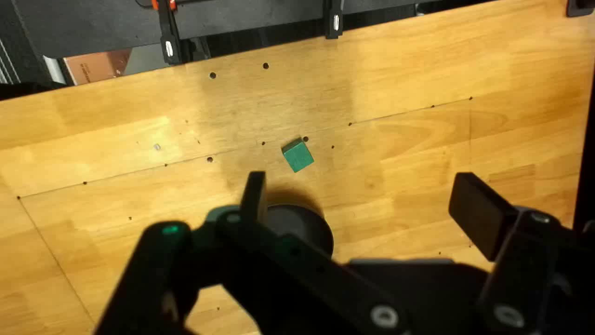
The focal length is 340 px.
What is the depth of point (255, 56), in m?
0.506
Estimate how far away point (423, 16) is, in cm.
51.7
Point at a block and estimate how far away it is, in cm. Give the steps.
Position in the image: (300, 157)
Edge pixels: (290, 143), (305, 166)
Apparent span = √((305 − 290)² + (166 − 143)²) = 27 px
Real span ≈ 4.5 cm
Distance from the camera = focal length × real span / apparent span = 340 × 4.5 / 27 = 56.7 cm
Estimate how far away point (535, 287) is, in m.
0.076
